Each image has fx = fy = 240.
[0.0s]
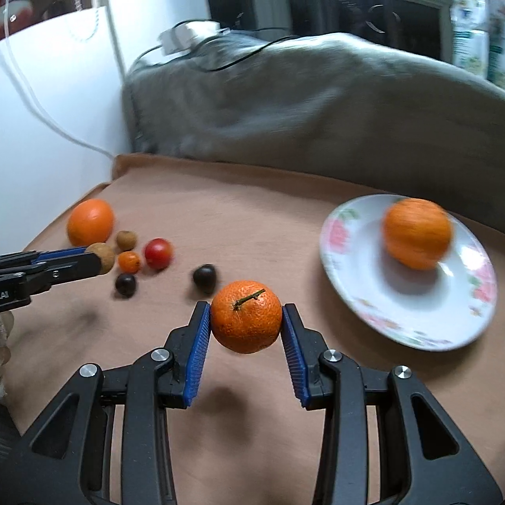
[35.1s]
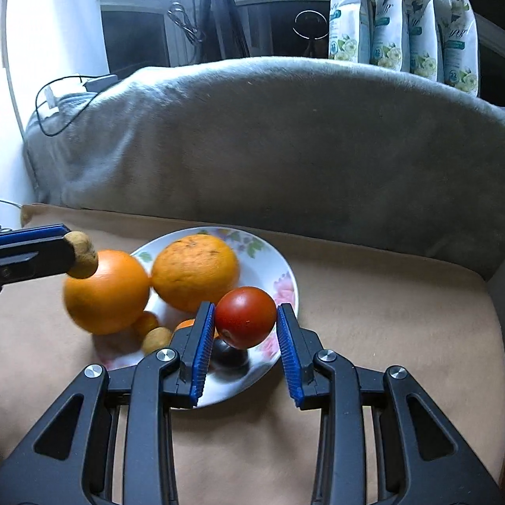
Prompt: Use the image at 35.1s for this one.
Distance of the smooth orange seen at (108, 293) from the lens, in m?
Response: 0.142 metres.

